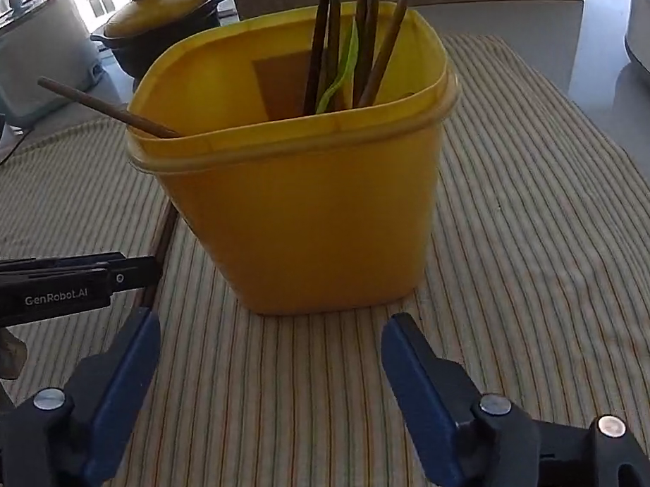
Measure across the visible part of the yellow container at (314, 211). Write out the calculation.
Real size ≈ 12.3 cm
Edge pixels: (129, 157), (437, 164)
Apparent size = sqrt((437 - 129)^2 + (164 - 157)^2) = 308 px
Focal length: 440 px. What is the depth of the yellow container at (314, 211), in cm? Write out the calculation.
Distance = focal length * real size / apparent size = 440 * 12.3 / 308 = 17.6 cm
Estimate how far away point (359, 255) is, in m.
0.201
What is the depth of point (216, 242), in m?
0.202
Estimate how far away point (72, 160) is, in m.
0.446
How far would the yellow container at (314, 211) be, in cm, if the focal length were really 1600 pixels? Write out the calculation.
Distance = focal length * real size / apparent size = 1600 * 12.3 / 308 = 63.9 cm
